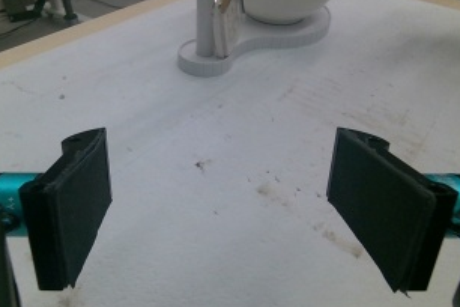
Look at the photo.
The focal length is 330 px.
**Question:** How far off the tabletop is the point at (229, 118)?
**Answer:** It's 0.0 cm up.

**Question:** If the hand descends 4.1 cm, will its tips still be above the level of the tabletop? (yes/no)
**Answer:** yes

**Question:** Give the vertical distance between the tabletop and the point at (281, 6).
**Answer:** It's 4.3 cm up.

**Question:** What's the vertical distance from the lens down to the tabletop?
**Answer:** It's 18.2 cm up.

